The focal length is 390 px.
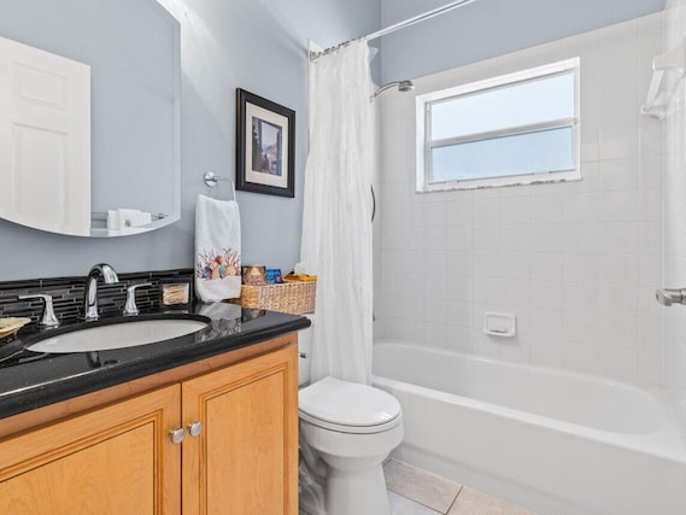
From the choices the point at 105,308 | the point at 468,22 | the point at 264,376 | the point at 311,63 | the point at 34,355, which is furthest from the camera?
the point at 468,22

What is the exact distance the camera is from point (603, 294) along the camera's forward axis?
2.13 metres

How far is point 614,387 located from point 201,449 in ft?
6.74

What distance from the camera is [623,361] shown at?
2.09m

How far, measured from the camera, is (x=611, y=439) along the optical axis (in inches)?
58.7

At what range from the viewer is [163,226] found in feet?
4.69

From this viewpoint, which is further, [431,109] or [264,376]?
[431,109]

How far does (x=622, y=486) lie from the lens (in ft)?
4.80

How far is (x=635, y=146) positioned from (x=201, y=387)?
2.28 metres

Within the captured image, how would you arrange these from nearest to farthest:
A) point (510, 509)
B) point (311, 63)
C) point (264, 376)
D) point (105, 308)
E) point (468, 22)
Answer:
point (264, 376) < point (105, 308) < point (510, 509) < point (311, 63) < point (468, 22)

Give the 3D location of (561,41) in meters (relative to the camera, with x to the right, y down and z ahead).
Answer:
(1.19, -1.18, 2.21)

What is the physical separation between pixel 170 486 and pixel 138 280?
29.8 inches

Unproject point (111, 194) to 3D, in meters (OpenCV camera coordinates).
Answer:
(-0.78, -0.21, 1.29)

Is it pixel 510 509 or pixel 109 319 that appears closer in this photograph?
pixel 109 319

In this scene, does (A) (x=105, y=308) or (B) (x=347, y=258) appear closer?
(A) (x=105, y=308)

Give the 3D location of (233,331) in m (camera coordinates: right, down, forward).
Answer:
(-0.28, 0.18, 0.98)

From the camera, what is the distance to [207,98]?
160 centimetres

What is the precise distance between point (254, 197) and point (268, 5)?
932 mm

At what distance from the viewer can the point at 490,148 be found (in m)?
2.51

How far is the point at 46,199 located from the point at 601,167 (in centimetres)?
246

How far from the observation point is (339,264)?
1807mm

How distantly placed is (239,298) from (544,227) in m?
1.73

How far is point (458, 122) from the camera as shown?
263 centimetres
